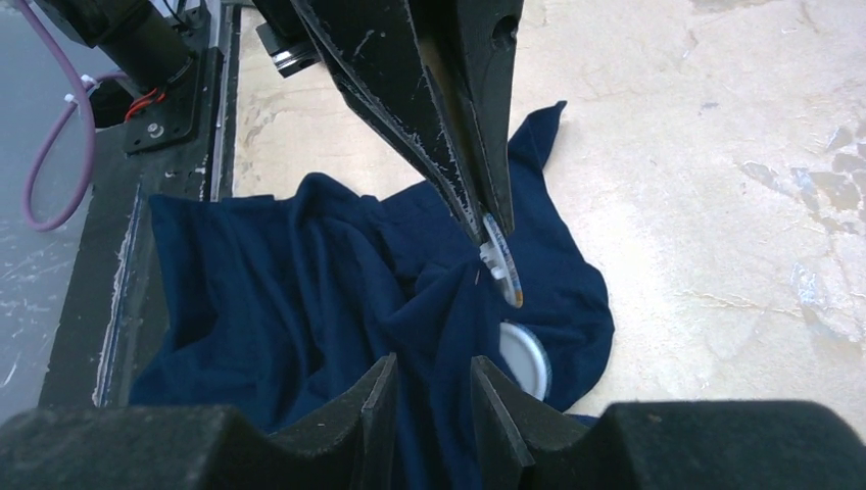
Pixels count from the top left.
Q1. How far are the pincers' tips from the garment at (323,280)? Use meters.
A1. I'd put it at 0.156 m.

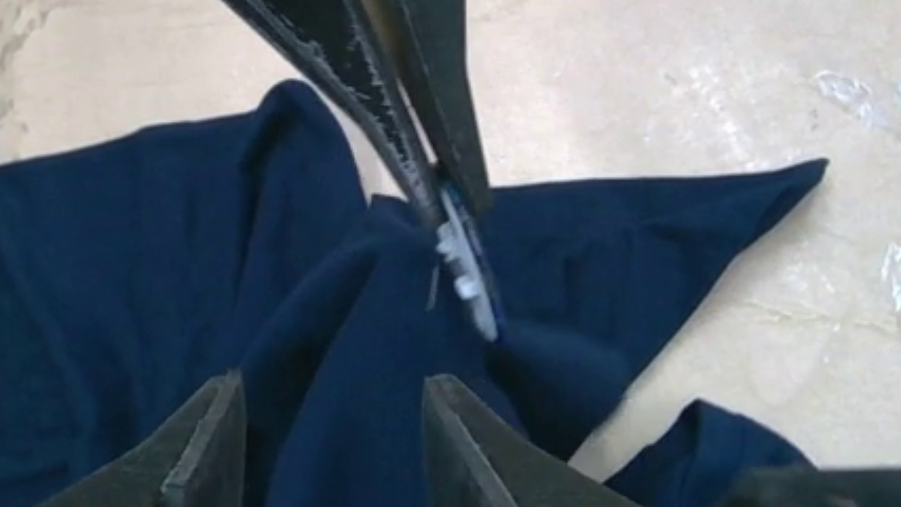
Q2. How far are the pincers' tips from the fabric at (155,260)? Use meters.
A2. I'd put it at 0.262 m.

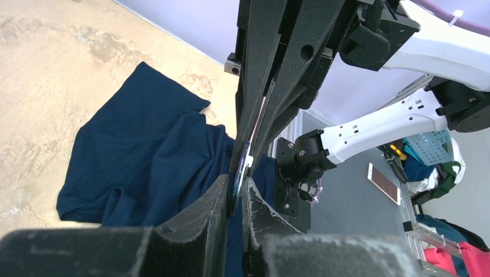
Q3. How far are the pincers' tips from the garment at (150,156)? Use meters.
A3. I'd put it at 0.343 m.

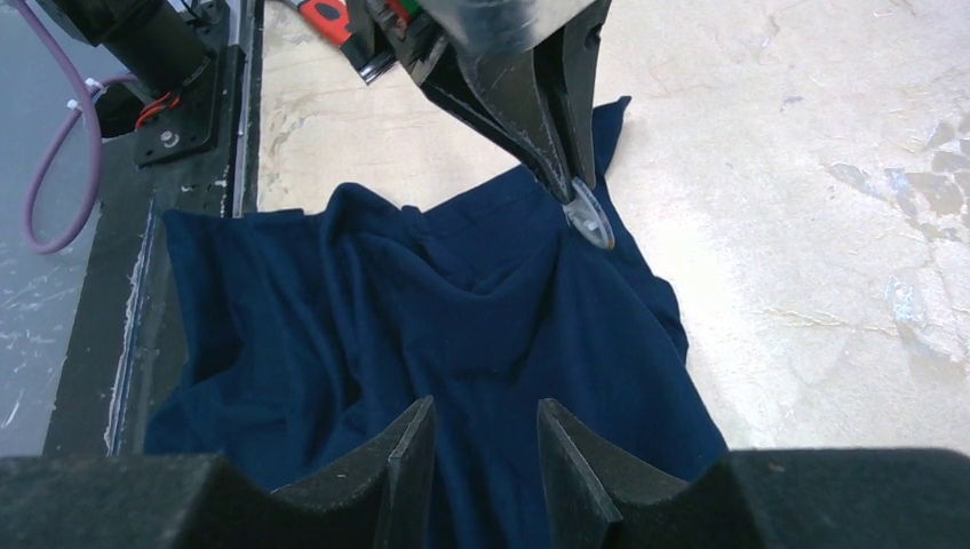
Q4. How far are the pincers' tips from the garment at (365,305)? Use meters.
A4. I'd put it at 0.153 m.

